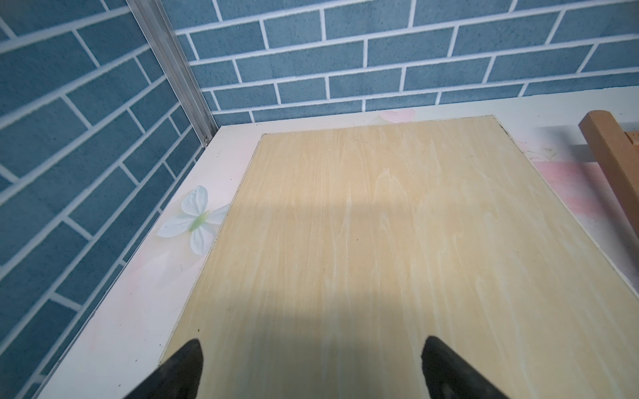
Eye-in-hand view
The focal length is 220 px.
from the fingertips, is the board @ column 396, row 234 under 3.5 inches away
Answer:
No.
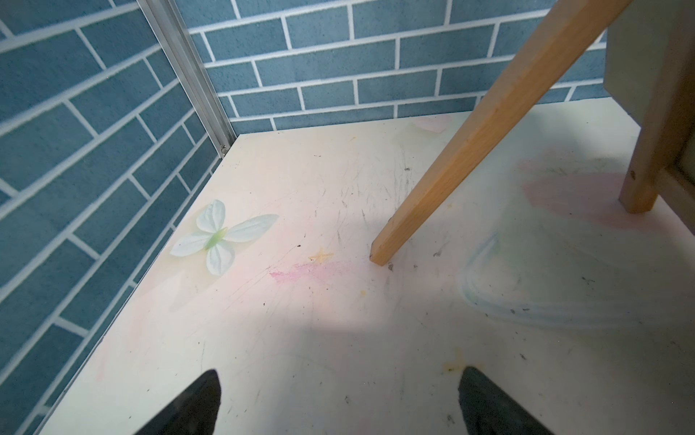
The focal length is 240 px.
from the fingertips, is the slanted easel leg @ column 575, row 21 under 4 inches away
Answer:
No.
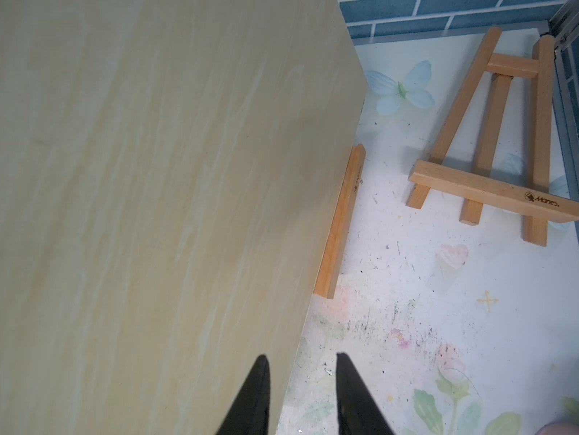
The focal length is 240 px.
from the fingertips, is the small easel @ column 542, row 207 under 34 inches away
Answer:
Yes.
